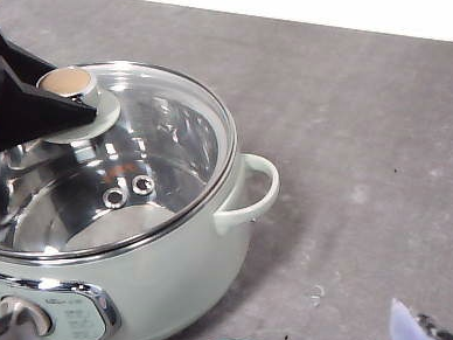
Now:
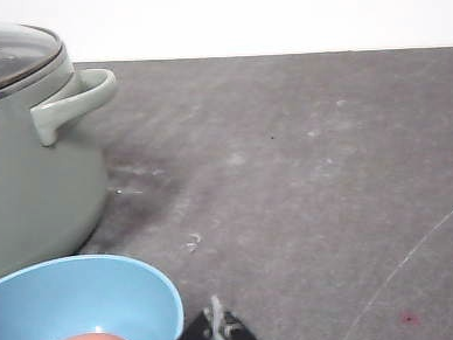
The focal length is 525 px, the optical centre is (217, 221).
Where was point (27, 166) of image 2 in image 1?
[205, 254]
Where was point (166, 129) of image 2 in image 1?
[293, 136]
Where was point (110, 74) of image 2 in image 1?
[274, 171]
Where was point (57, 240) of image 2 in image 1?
[215, 294]
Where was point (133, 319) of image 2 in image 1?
out of view
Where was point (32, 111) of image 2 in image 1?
[214, 215]
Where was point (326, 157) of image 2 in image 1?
[444, 210]
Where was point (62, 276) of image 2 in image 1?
out of view
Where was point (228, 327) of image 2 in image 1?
on the gripper
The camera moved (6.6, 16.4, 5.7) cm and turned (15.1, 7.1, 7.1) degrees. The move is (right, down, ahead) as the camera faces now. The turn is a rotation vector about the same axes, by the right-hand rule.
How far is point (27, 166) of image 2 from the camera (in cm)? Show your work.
Match in image 1: (205, 254)
Lens distortion: small
With the camera's turn undone = (205, 254) rotated by (-15.1, -7.1, -7.1) degrees = (150, 405)
Shift in y = 405 - 166 = 239 px
Pixels from centre = 405 - 221 = 184 px
Depth = (focal length * move down - pixels from centre * move ahead) / shift = (525 * 16.4 - 184 * 5.7) / 239 = (8610 - 1048.8) / 239 = 7561.2 / 239 = 31.6 cm
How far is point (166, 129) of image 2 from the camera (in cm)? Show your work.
Match in image 1: (293, 136)
Lens distortion: small
With the camera's turn undone = (293, 136) rotated by (-15.1, -7.1, -7.1) degrees = (224, 271)
Shift in y = 271 - 129 = 142 px
Pixels from centre = 271 - 221 = 50 px
Depth = (focal length * move down - pixels from centre * move ahead) / shift = (525 * 16.4 - 50 * 5.7) / 142 = (8610 - 285) / 142 = 8325 / 142 = 58.6 cm
